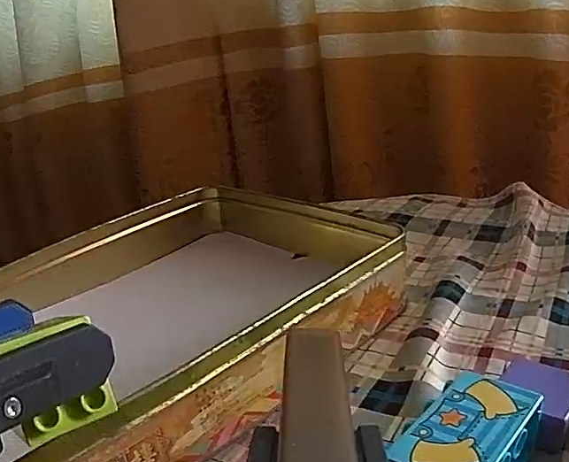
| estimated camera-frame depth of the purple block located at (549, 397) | 20.8 cm |
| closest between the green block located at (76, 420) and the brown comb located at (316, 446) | The brown comb |
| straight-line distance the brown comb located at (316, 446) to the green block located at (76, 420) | 7.8 cm |
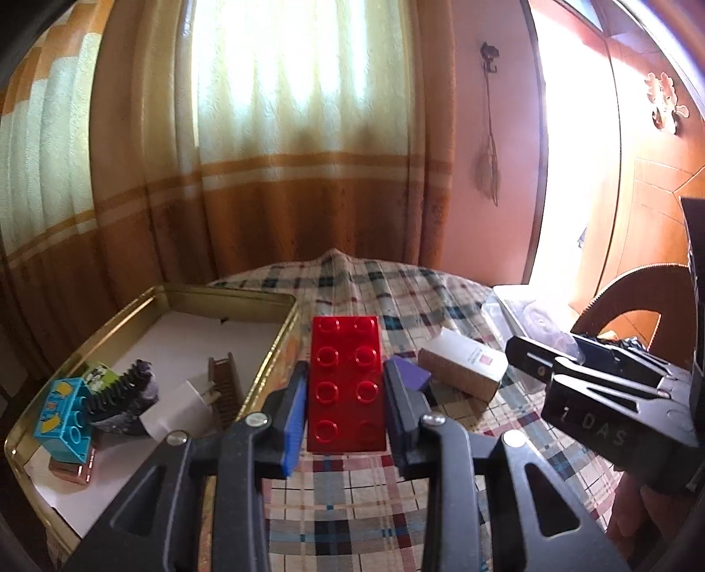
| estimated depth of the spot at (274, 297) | 26.7 cm |
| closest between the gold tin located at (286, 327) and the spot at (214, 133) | The gold tin located at (286, 327) |
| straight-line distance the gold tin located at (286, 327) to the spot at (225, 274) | 52.3 cm |
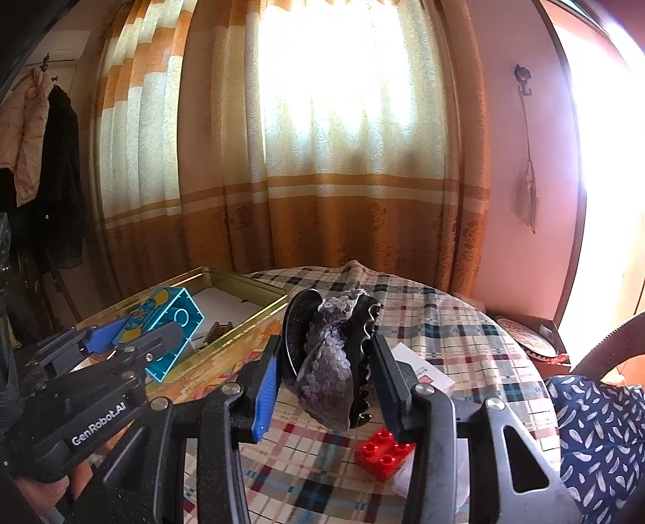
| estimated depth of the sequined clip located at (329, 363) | 10.0 cm |
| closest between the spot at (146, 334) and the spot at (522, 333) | The spot at (146, 334) |
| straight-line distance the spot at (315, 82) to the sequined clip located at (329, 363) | 74.6 cm |
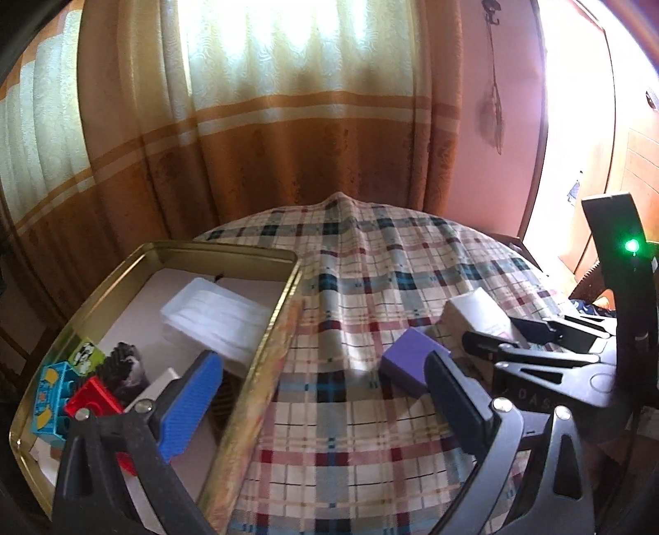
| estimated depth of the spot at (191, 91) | 39.5 cm |
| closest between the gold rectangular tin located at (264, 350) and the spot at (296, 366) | The gold rectangular tin located at (264, 350) |
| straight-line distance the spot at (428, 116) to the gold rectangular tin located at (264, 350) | 57.1 cm |
